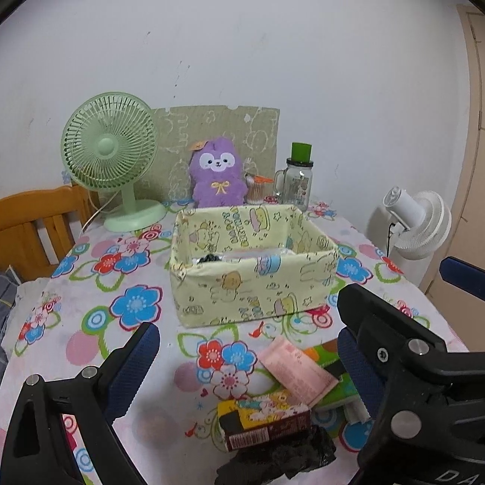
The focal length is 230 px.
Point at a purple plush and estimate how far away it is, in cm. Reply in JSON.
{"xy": [218, 177], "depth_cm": 54.1}
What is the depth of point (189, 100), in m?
0.510
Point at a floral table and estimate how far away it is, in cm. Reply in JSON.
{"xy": [103, 291], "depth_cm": 32.4}
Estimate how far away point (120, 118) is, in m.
0.326
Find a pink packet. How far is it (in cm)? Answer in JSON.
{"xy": [297, 369], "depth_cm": 21.2}
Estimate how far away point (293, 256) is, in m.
0.246
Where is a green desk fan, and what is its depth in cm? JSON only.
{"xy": [110, 157], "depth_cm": 35.7}
